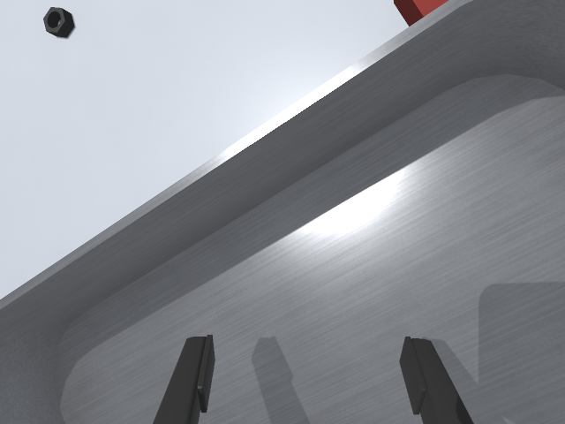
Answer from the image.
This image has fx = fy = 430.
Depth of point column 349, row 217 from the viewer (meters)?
approx. 0.179 meters
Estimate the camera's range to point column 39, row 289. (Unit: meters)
approx. 0.145 meters
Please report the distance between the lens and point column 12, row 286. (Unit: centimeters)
approx. 23.6 centimeters
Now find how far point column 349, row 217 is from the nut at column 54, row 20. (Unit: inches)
approx. 7.4 inches
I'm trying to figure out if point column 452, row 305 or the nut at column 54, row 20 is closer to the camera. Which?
point column 452, row 305
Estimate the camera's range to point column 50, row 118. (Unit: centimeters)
approx. 23.2 centimeters
